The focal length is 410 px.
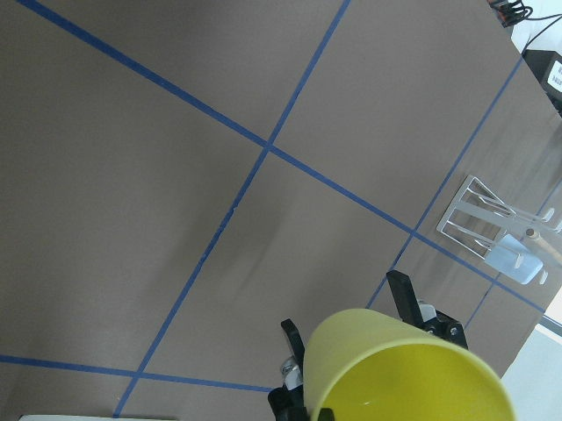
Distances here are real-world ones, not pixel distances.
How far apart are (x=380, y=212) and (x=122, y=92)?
48.0 centimetres

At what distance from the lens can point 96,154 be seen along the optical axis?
1.555 feet

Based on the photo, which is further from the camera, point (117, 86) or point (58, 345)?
point (58, 345)

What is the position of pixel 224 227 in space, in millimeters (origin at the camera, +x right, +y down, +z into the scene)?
(-83, 21, 595)

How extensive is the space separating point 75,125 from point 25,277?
193 millimetres

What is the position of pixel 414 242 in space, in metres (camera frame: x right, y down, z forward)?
(0.269, 0.060, 0.829)

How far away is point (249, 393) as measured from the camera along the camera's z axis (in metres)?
0.752

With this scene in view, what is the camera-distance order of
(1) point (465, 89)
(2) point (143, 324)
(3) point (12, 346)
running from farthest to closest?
(1) point (465, 89), (2) point (143, 324), (3) point (12, 346)

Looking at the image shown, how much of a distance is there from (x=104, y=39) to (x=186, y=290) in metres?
0.347

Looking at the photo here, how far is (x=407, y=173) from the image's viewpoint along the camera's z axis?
0.743m

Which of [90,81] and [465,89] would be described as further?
[465,89]

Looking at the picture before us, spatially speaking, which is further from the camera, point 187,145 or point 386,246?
point 386,246

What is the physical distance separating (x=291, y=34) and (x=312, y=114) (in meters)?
0.113

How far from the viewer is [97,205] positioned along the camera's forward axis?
0.495 m

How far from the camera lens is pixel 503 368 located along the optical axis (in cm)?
129.7

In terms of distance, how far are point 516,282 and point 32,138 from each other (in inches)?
46.09

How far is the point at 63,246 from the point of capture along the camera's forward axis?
1.618 feet

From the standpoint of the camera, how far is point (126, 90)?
0.464 m

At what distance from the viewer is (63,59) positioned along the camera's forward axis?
1.392 ft

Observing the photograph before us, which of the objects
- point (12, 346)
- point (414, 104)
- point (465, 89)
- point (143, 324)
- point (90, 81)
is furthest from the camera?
point (465, 89)

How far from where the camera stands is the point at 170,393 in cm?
66.0

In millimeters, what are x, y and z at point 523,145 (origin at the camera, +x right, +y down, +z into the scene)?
(532, -149, 895)

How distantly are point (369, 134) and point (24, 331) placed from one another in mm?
562
